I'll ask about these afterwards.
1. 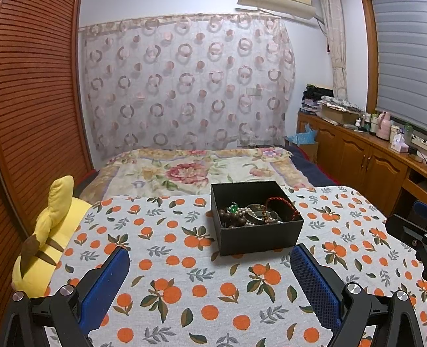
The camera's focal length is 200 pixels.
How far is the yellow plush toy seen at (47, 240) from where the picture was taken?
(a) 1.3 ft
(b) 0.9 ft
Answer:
(a) 1.3 ft
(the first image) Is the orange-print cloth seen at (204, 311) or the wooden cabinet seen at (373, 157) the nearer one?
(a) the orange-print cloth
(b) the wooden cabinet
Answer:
(a) the orange-print cloth
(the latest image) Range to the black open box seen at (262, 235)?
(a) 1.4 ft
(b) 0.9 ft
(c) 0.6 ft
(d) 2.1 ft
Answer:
(b) 0.9 ft
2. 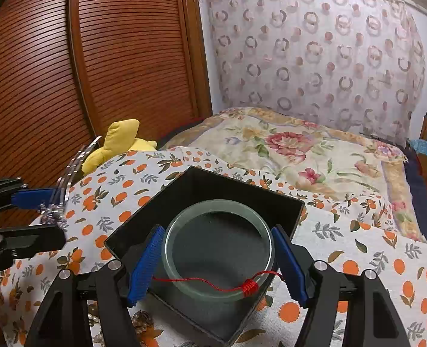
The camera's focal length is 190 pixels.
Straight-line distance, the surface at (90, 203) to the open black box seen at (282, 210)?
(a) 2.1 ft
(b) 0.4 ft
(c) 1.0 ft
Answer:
(c) 1.0 ft
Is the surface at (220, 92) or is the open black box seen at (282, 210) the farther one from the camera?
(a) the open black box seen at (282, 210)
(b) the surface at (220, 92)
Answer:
(b) the surface at (220, 92)
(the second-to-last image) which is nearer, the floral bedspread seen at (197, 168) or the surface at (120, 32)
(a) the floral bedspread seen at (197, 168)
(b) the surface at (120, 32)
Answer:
(a) the floral bedspread seen at (197, 168)
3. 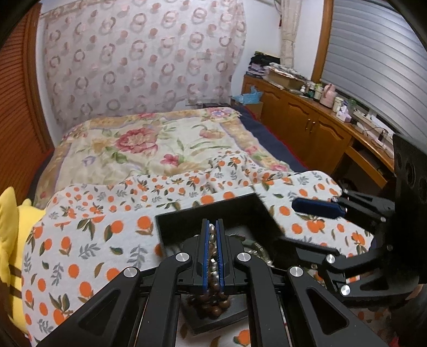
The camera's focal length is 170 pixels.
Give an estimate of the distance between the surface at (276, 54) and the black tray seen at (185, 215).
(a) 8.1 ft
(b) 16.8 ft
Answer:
(a) 8.1 ft
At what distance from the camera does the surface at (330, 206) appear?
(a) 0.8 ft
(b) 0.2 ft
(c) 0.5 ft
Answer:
(c) 0.5 ft
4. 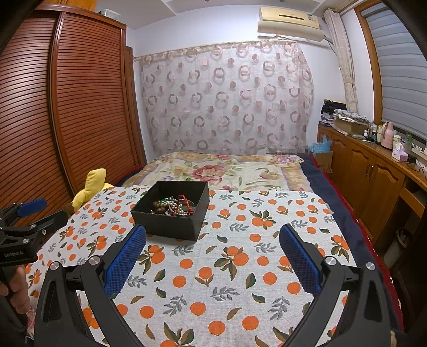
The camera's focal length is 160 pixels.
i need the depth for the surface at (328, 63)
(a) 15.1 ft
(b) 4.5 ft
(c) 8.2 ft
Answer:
(b) 4.5 ft
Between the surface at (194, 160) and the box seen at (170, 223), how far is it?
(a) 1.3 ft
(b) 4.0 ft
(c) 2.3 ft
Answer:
(b) 4.0 ft
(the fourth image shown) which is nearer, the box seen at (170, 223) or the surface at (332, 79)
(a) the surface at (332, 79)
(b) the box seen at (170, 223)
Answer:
(b) the box seen at (170, 223)
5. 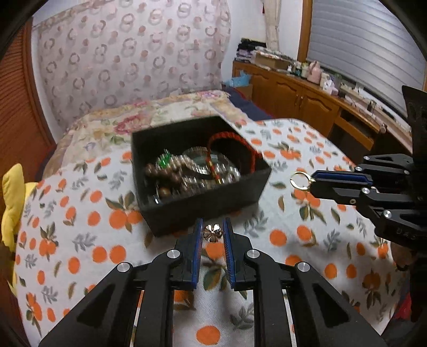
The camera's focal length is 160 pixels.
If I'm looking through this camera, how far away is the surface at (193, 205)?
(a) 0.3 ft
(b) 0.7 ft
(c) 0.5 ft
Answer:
(c) 0.5 ft
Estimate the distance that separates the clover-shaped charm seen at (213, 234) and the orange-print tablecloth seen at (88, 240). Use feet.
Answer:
0.5 ft.
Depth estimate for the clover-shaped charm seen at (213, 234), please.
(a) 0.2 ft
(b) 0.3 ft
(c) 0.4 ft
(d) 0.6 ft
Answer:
(c) 0.4 ft
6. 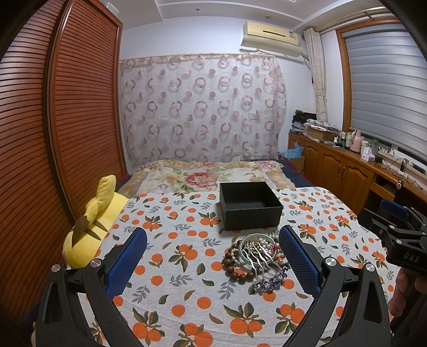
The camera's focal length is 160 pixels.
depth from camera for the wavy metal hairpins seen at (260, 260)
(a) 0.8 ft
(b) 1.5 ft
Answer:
(a) 0.8 ft
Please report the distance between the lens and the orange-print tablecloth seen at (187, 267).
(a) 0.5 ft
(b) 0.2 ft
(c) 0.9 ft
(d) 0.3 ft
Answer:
(c) 0.9 ft
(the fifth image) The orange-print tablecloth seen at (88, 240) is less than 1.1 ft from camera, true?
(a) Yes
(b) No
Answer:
(a) Yes
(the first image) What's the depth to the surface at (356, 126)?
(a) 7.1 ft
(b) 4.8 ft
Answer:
(b) 4.8 ft
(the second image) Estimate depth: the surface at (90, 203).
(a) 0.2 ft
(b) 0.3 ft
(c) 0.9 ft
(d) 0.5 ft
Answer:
(c) 0.9 ft
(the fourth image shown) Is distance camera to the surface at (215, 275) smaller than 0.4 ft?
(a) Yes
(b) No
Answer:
(b) No
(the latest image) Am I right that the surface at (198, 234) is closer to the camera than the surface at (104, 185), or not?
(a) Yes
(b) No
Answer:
(a) Yes
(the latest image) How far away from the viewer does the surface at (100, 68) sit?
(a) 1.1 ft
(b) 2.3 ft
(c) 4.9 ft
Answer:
(b) 2.3 ft
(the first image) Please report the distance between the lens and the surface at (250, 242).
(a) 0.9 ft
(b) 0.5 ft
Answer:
(a) 0.9 ft
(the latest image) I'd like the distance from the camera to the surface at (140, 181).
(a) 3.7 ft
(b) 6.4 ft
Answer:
(a) 3.7 ft
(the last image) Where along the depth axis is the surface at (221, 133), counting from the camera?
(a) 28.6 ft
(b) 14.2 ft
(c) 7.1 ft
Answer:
(c) 7.1 ft
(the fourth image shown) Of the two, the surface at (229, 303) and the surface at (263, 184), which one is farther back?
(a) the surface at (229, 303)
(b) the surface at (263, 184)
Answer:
(b) the surface at (263, 184)
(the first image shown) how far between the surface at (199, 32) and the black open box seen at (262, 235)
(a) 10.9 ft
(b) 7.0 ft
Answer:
(b) 7.0 ft
